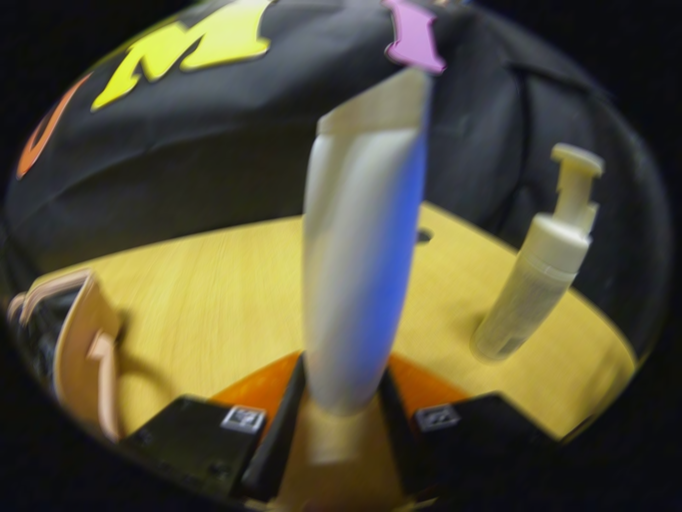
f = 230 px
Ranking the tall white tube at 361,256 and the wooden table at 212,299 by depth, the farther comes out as the wooden table.
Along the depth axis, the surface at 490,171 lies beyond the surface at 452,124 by nine centimetres.
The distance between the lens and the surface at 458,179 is forty-seven centimetres.
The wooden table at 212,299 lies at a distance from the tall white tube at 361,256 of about twenty-one centimetres.
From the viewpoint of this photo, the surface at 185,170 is twenty-seven centimetres away.
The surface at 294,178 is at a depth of thirty-six centimetres.
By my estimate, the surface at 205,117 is twenty-four centimetres from the camera.
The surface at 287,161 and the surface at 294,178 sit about four centimetres from each other.
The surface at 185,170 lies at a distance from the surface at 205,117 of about ten centimetres.
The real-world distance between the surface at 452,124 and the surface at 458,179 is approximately sixteen centimetres.
